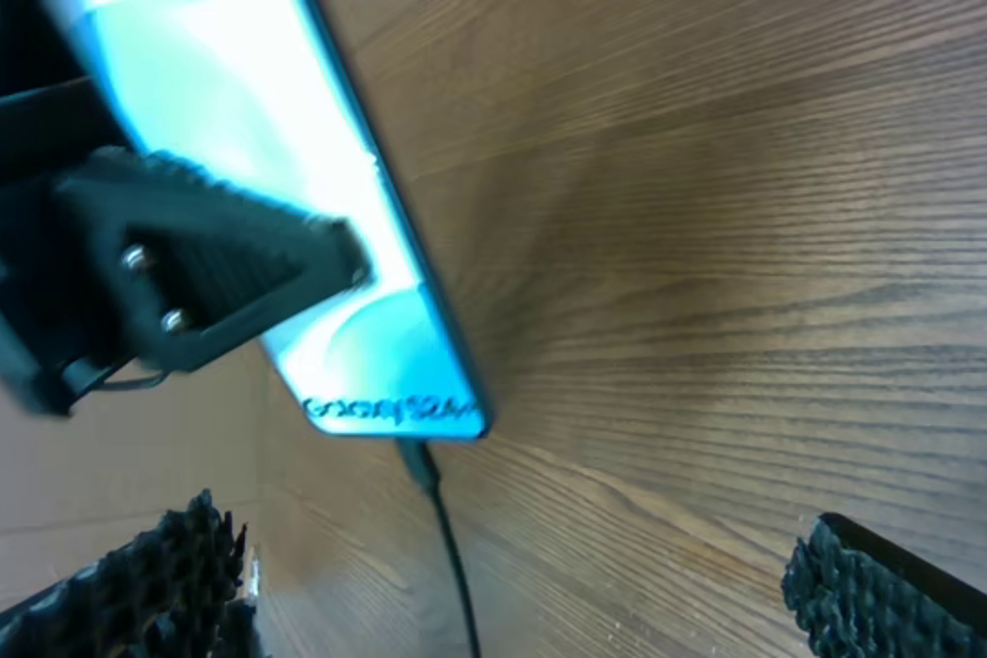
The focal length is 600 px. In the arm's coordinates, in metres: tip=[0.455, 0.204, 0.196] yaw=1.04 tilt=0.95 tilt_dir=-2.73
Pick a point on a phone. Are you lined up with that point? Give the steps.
Phone: pixel (216, 72)
Where the gripper would land if it went straight down: (926, 444)
Offset right in the picture ≈ -0.079 m
Offset up in the picture ≈ 0.099 m
Picture right, in the arm's axes = (cos(yaw), sin(yaw)) = (cos(1.04), sin(1.04)) = (0.506, 0.862)
Picture up, in the arm's axes = (-sin(yaw), cos(yaw)) = (-0.862, 0.506)
Move = offset right × picture right + offset up × picture up = -0.079 × (0.506, 0.862) + 0.099 × (-0.862, 0.506) = (-0.125, -0.018) m
New position = tip + move = (0.455, 0.204) + (-0.125, -0.018) = (0.330, 0.186) m
Length of the move = √((-0.125)² + (-0.018)²) = 0.126 m
Lined up (within 0.02 m)? 0.126 ≥ 0.02, so no
